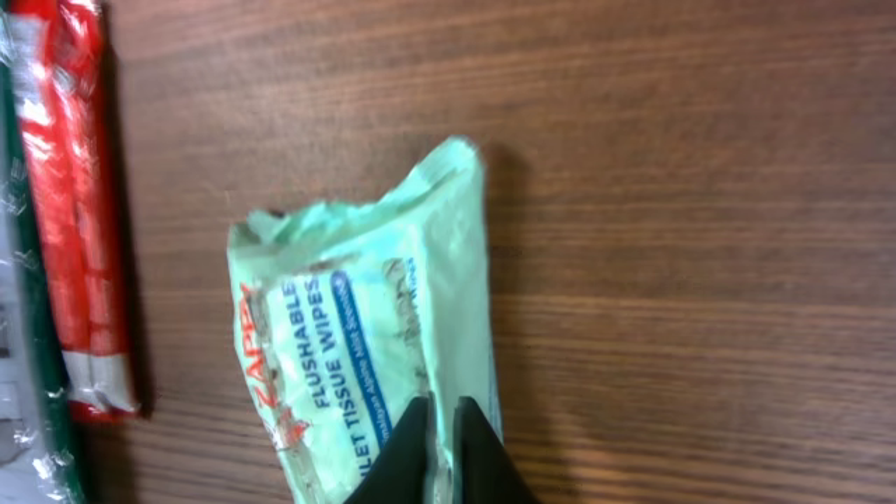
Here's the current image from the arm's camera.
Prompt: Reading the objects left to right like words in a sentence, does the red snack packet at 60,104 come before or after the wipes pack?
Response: before

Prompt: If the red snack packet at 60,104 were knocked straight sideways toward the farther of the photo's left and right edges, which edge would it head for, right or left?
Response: right

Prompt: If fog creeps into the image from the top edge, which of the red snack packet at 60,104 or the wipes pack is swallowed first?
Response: the red snack packet

